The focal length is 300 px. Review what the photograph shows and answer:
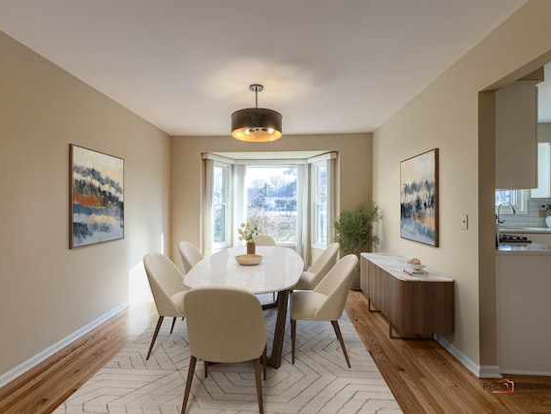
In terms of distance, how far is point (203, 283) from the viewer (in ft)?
7.23

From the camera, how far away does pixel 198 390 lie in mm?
2147

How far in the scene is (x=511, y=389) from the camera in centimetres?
221

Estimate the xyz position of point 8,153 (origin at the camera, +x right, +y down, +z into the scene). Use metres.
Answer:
(-2.00, -0.40, 2.18)

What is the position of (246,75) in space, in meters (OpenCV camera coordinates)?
(-0.28, -1.25, 2.84)

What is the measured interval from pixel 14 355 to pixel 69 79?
241cm

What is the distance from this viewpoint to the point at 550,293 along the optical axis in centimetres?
236

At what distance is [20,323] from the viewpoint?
228 centimetres

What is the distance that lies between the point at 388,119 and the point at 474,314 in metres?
2.88

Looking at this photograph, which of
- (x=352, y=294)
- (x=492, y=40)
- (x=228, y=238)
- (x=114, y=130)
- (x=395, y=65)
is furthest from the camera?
(x=228, y=238)

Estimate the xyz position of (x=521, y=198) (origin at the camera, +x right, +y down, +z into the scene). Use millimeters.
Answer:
(3874, -137, 4860)

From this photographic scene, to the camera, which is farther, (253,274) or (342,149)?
(342,149)

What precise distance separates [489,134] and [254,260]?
2221mm

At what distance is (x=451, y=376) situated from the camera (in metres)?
2.37

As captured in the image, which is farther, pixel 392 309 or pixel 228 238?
pixel 228 238

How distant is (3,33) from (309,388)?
11.2 ft

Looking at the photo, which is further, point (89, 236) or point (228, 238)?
point (228, 238)

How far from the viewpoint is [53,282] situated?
262 centimetres

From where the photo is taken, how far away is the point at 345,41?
231cm

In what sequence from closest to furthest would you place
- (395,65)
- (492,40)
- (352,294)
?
(492,40), (395,65), (352,294)

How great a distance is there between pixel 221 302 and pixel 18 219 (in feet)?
5.99

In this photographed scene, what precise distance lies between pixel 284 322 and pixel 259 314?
26.8 inches

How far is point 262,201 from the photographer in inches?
248
